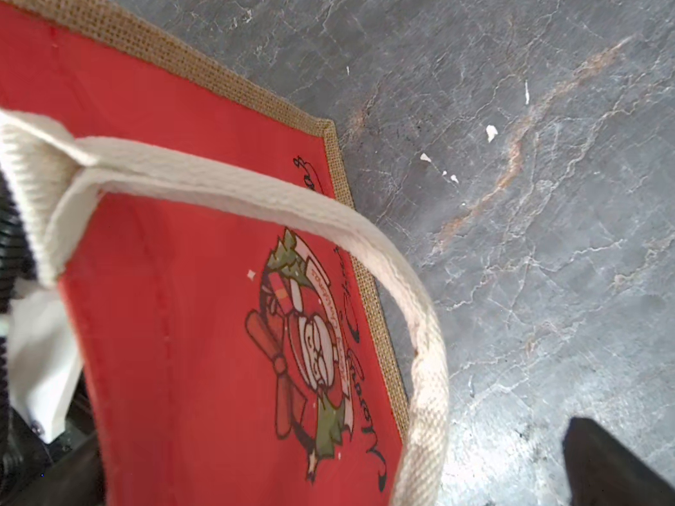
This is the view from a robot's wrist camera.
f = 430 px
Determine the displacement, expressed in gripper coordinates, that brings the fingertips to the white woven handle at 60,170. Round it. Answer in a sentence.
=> Move 0.06 meters to the left, 0.05 meters up and 0.02 meters forward.
